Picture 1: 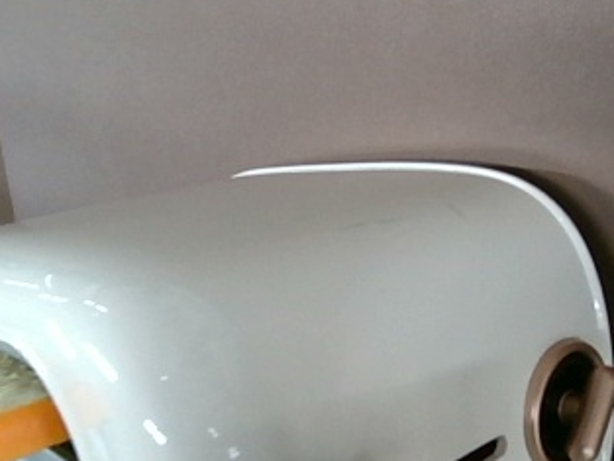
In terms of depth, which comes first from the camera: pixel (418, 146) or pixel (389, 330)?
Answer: pixel (389, 330)
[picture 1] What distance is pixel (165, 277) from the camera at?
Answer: 0.179m
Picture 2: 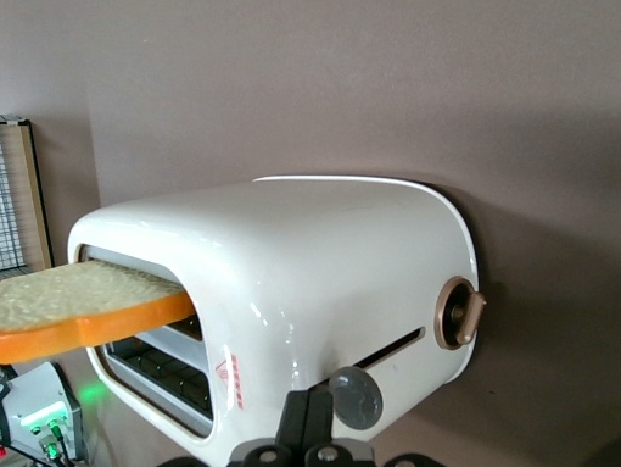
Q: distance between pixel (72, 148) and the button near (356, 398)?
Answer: 0.699m
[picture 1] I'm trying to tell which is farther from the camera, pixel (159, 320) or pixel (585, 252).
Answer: pixel (585, 252)
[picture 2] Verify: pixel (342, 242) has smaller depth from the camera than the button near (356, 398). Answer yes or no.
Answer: no
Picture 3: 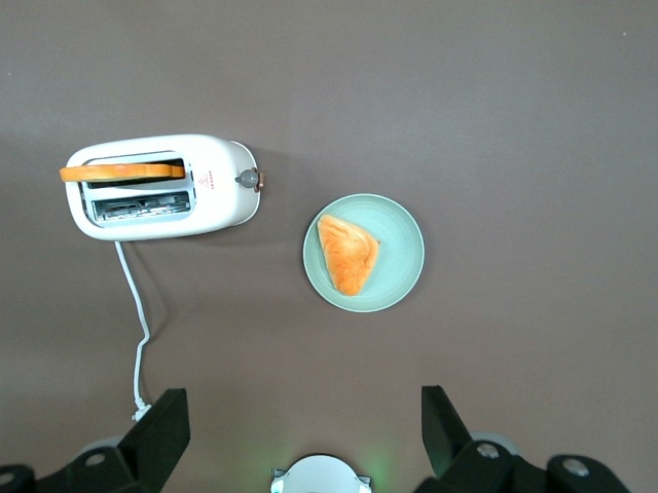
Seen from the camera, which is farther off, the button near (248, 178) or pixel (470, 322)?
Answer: pixel (470, 322)
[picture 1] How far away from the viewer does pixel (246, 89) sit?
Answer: 0.384m
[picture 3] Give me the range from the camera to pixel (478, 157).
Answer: 0.650m
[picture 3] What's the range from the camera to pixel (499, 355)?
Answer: 0.705m
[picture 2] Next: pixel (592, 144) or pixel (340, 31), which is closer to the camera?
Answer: pixel (592, 144)
